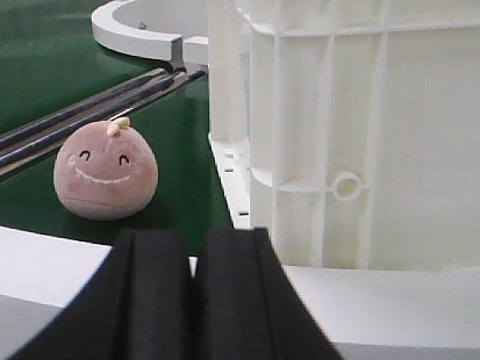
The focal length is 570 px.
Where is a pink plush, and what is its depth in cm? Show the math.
Position in the image: (106, 174)
Edges: (53, 183), (155, 158)
Size in the image = sqrt((155 - 53)**2 + (183 - 158)**2) = 105 px
True size ~ 7.9 cm
Depth = focal length * true size / size in the image = 570 * 7.9 / 105 = 42.9 cm
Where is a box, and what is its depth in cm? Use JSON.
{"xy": [393, 62], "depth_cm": 29.6}
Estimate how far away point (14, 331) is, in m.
0.324
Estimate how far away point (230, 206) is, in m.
0.453
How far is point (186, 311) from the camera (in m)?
0.089
